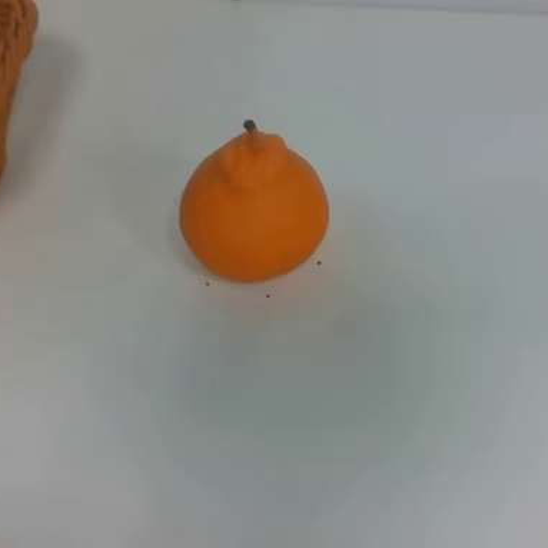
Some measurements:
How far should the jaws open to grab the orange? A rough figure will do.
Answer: Roughly 3 in.
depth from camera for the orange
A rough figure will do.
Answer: It's 18 in away.
